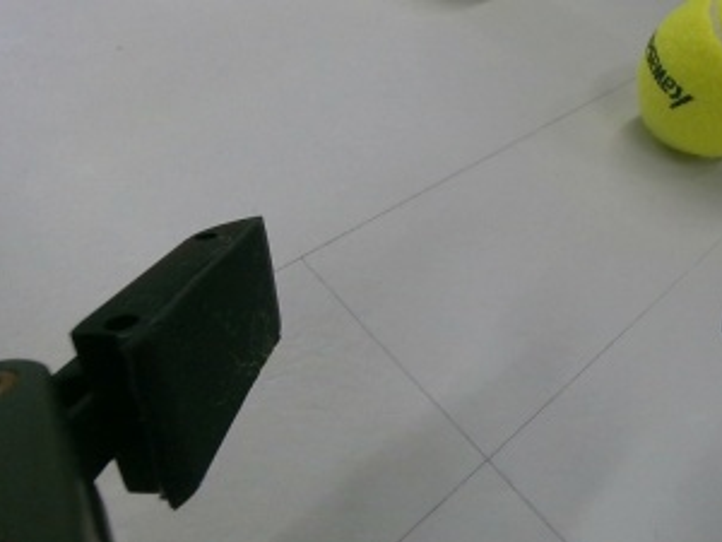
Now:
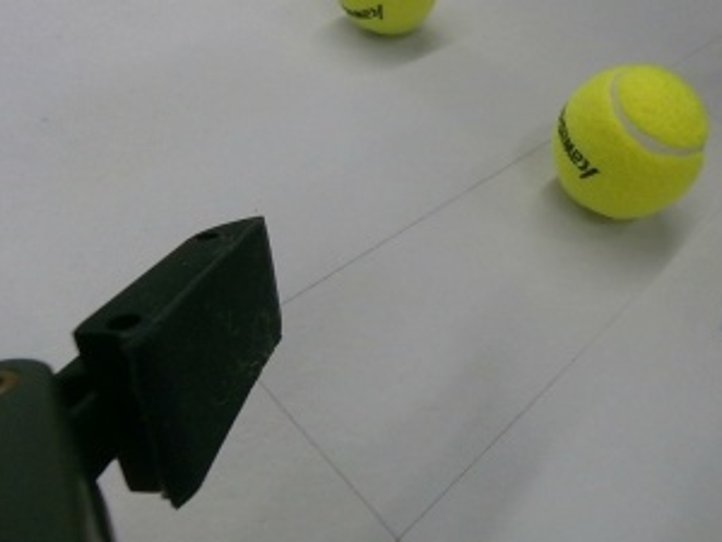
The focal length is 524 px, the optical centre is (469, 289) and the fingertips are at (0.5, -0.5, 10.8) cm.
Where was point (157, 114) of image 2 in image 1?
[226, 47]
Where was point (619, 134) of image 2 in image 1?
[719, 56]
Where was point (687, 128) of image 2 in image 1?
out of view
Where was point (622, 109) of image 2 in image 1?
out of view
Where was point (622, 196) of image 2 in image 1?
[716, 127]
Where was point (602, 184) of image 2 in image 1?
[696, 113]
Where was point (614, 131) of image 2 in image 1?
[714, 52]
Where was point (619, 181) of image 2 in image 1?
[716, 109]
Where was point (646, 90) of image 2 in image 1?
out of view
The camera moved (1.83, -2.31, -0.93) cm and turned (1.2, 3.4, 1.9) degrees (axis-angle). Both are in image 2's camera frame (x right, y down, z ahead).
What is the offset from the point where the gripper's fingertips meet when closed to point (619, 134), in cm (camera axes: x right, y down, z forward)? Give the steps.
In image 1: (719, 56)
Lens distortion: small
Without the rotation = (719, 56) rotated by (-1.2, -3.4, -1.9) degrees = (672, 67)
Disparity in y = 67 - 134 = -67 px
Pixels from centre = 67 - 289 = -222 px
Depth = (focal length × move down - pixels from centre × move ahead) / disparity = (524 × (-2.31) - (-222) × (-0.93)) / (-67) = (-1210.44 - 206.46) / (-67) = -1416.9 / (-67) = 21.1 cm
Right of the camera = (x - centre x) × depth / focal length = (619 - 469) × 21.1 / 524 = 6.0 cm
Down from the camera = (y - centre y) × depth / focal length = (134 - 289) × 21.1 / 524 = -6.2 cm
Offset = (right, down, depth) - fingertips = (6.0, -6.2, 21.1) - (0.5, -0.5, 10.8) = (5.5, -5.7, 10.3) cm
Would closing now pinch that exact spot? no
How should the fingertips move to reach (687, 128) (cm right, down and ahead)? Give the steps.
In image 1: out of view, so can't triangulate
Estimated depth ≈ 20.8 cm
Right of the camera = (x - centre x) × depth / focal length = (687 - 469) × 20.8 / 524 = 8.7 cm
Down from the camera = (y - centre y) × depth / focal length = (128 - 289) × 20.8 / 524 = -6.4 cm
Offset = (right, down, depth) - fingertips = (8.7, -6.4, 20.8) - (0.5, -0.5, 10.8) = (8.2, -5.9, 10.0) cm
Would closing now pinch that exact spot? no
